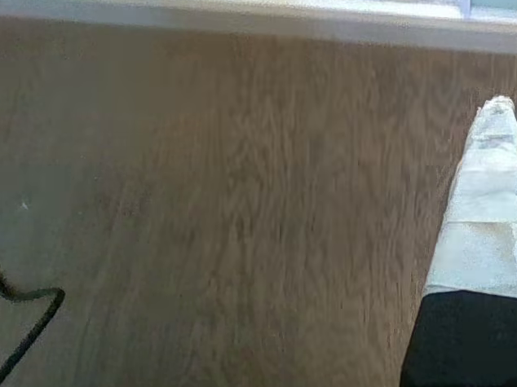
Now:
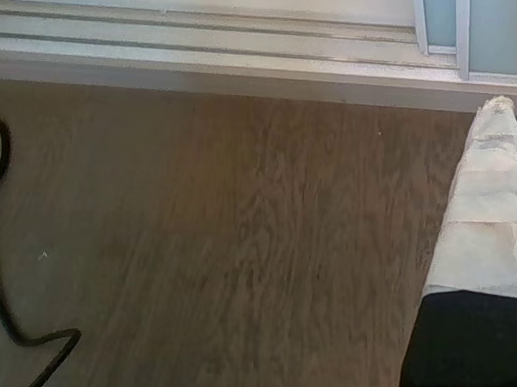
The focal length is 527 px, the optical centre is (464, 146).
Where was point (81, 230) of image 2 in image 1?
[61, 180]
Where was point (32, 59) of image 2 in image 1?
out of view
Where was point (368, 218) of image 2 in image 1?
[364, 167]
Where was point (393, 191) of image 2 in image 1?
[389, 138]
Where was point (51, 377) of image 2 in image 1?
[44, 330]
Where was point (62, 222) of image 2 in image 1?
[40, 171]
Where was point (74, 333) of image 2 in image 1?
[58, 292]
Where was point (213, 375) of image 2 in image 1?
[208, 328]
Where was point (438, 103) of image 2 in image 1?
[437, 41]
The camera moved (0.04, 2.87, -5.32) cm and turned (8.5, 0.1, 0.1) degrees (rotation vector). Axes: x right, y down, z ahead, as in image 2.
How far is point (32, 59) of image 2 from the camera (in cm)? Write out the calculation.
Match in image 1: out of view, so can't triangulate
Depth by eye ≈ 77.4 cm
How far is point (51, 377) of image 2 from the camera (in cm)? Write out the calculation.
Match in image 1: (44, 330)
Lens distortion: too large to triangulate
Depth by eye ≈ 63.5 cm
